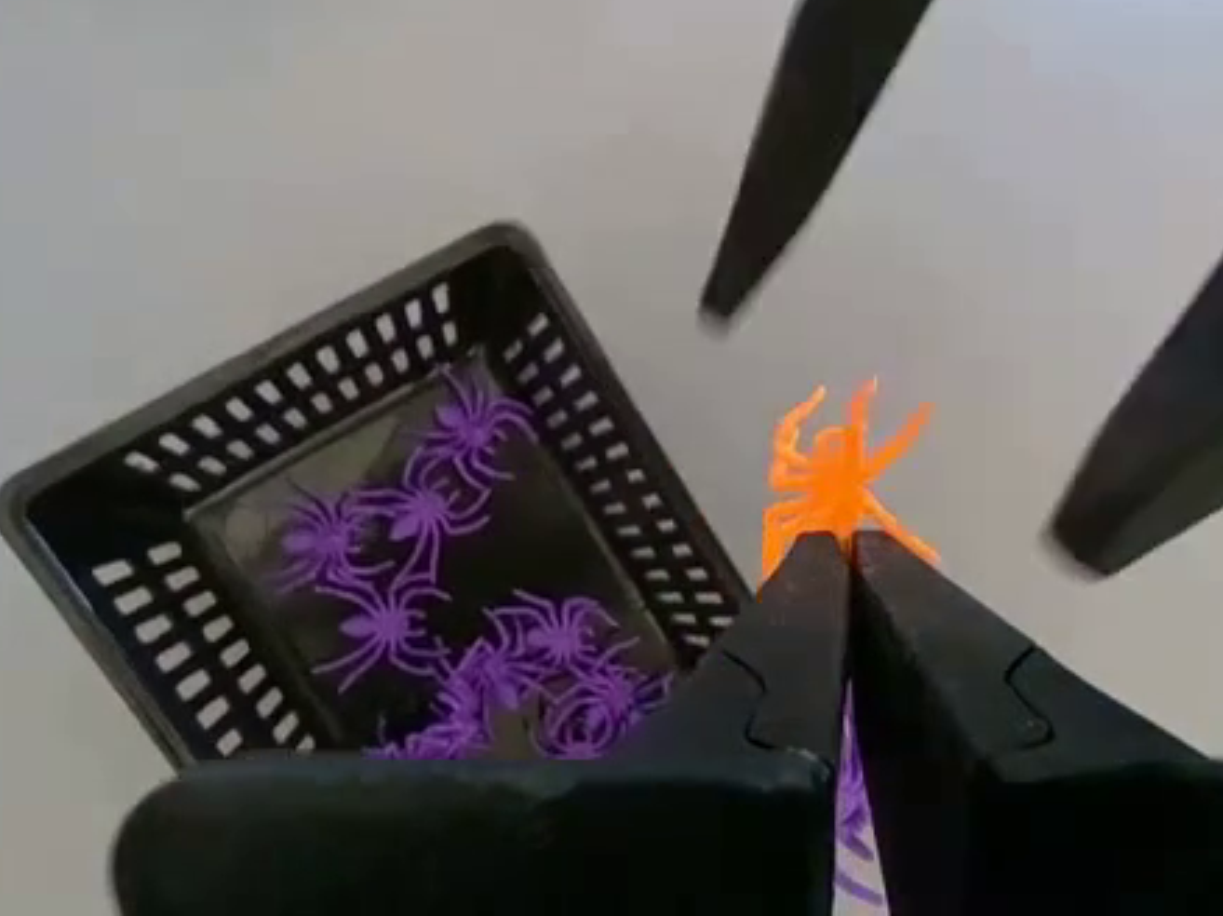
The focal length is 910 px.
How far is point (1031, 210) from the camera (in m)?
0.301
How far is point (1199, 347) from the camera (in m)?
0.118
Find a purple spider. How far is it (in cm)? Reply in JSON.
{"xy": [478, 417], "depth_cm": 24.6}
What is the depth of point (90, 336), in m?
0.220
